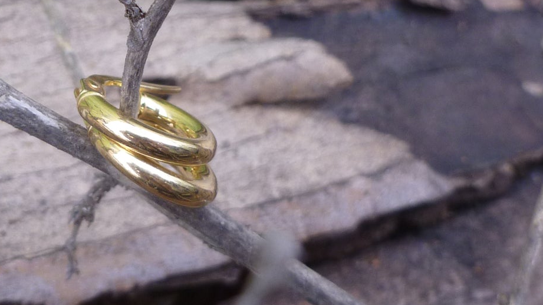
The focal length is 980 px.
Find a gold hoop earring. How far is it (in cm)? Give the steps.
Location: (151, 142)
Edges: (79, 86), (215, 192)
Span in pixels = √((215 − 79)² + (192 − 86)²) = 172 px
Physical span ≈ 1.4 cm
Distance from the camera = focal length × physical span ÷ span in pixels = 980 × 1.4 ÷ 172 = 8.0 cm
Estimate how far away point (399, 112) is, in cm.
12.4
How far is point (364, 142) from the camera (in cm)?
12.0
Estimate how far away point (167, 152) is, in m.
0.081
